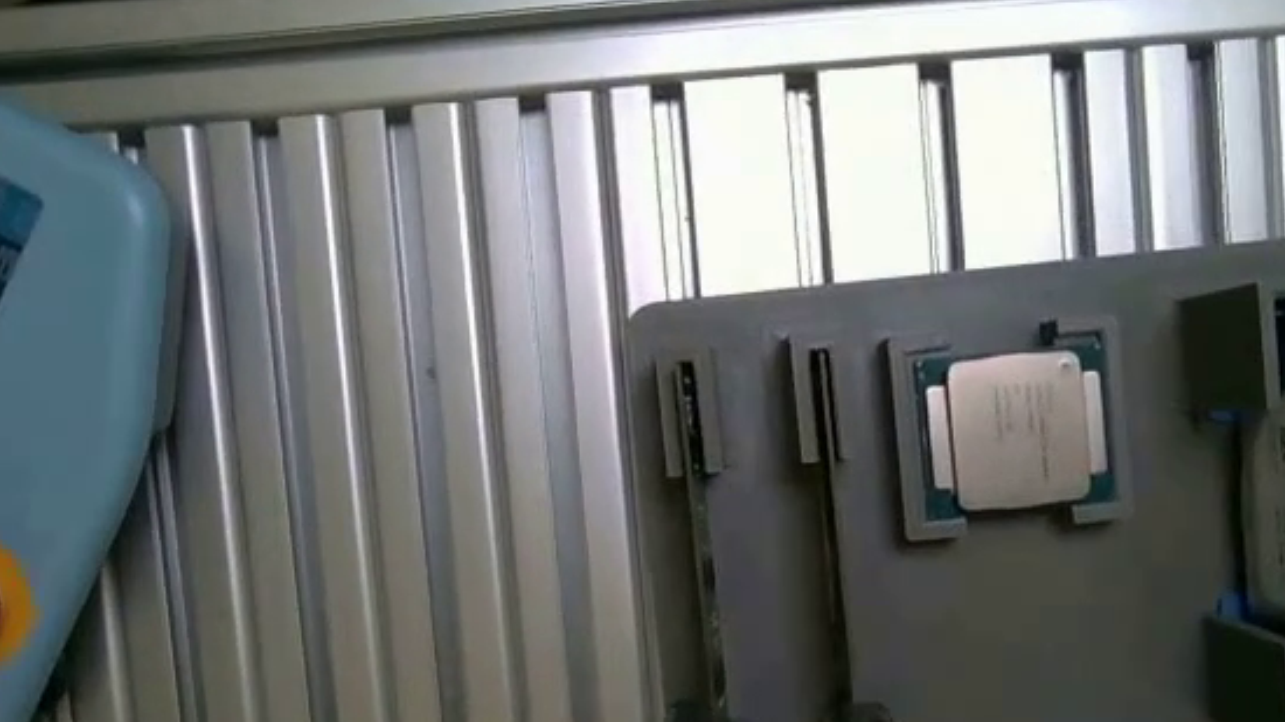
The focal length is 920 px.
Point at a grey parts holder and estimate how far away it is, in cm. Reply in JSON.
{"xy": [1026, 636], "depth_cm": 27.0}
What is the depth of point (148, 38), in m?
0.269
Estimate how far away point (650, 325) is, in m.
0.269
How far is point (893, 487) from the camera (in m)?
0.268
